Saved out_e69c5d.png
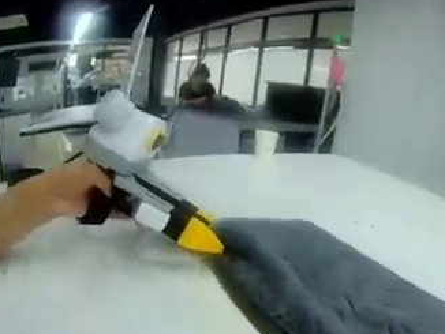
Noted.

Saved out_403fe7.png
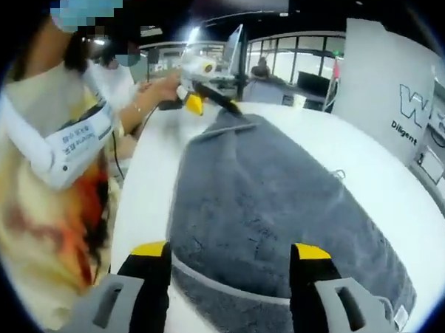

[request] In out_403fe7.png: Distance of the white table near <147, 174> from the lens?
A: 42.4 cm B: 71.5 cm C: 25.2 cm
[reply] C
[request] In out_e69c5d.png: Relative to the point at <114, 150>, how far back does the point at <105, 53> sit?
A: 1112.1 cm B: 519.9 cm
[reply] B
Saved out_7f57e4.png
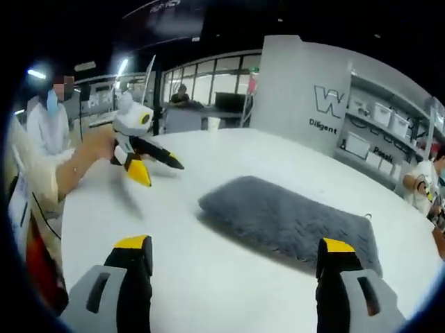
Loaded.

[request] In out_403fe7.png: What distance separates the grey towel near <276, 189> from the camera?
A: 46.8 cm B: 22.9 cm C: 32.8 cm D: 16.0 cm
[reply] B
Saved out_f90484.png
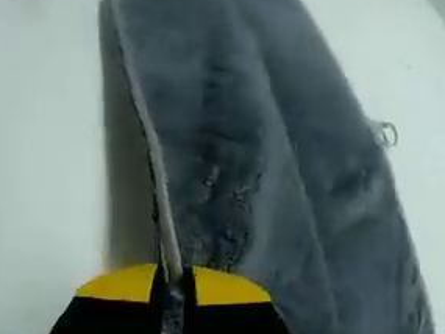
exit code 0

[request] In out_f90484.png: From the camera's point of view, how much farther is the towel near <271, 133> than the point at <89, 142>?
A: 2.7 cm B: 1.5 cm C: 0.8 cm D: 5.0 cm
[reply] D
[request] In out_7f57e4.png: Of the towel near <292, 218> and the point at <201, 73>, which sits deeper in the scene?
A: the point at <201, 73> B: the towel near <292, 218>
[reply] A
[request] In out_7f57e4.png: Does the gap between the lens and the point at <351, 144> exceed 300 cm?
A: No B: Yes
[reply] A
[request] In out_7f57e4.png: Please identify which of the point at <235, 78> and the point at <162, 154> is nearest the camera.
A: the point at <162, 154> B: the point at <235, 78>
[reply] A
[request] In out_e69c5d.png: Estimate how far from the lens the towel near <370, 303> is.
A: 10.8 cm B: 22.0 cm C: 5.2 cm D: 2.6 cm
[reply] B
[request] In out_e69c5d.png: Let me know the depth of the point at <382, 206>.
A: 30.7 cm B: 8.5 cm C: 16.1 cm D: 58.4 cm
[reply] D
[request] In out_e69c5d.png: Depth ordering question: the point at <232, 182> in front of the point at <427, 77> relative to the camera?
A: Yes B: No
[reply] A
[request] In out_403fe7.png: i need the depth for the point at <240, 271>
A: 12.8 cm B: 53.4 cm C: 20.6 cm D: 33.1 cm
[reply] A
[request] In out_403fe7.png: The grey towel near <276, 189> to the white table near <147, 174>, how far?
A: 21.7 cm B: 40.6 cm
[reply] A
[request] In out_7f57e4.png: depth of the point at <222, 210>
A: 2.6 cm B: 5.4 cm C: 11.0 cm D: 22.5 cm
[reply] D
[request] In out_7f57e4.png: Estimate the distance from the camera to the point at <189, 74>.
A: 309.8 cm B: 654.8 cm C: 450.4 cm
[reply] C
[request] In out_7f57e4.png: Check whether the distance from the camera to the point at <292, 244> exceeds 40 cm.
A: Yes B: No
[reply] B
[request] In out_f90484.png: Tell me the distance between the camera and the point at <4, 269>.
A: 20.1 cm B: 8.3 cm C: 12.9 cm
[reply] C
